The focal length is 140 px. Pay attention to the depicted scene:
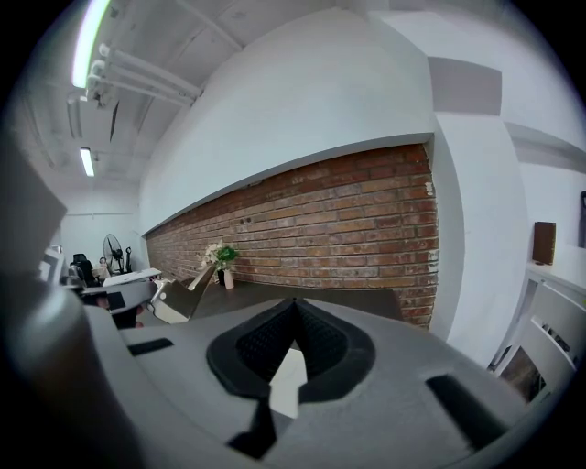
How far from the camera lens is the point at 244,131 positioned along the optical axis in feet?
2.387

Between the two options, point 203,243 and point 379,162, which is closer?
point 379,162

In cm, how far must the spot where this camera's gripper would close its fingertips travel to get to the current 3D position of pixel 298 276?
71.6

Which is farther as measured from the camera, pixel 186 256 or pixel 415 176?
pixel 186 256

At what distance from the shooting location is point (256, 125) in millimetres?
687

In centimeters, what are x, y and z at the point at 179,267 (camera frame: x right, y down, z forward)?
(-165.5, 54.7, 160.9)

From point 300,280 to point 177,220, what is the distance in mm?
1819

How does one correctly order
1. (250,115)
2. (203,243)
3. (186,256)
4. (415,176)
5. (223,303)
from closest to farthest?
(415,176), (223,303), (250,115), (203,243), (186,256)

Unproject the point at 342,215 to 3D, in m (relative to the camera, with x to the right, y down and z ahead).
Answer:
(0.241, -0.066, 0.659)

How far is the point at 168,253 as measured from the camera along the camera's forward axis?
1822 millimetres

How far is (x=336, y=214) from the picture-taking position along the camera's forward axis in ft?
2.202

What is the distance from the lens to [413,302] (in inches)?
20.27

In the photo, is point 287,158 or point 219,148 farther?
point 219,148

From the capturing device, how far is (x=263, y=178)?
2.577ft

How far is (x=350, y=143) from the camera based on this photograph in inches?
19.43

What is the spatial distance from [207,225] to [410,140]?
154.7 centimetres

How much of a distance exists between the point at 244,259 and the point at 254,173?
60.4 cm

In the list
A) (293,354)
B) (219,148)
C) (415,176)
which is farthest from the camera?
(219,148)

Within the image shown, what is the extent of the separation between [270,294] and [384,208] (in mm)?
733

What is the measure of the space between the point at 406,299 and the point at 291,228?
718mm

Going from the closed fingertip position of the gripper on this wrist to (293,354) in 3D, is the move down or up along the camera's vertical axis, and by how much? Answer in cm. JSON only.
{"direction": "down", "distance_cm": 22.7}

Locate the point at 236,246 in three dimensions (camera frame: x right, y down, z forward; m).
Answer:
(-0.436, 0.136, 0.996)

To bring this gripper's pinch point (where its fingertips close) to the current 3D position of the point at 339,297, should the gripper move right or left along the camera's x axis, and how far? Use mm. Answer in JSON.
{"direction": "right", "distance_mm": 220}

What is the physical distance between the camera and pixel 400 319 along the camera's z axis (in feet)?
1.156

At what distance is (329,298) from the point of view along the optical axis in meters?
0.608

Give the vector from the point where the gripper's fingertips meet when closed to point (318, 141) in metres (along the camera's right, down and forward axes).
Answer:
(0.113, -0.442, 0.443)

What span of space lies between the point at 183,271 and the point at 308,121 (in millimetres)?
2149
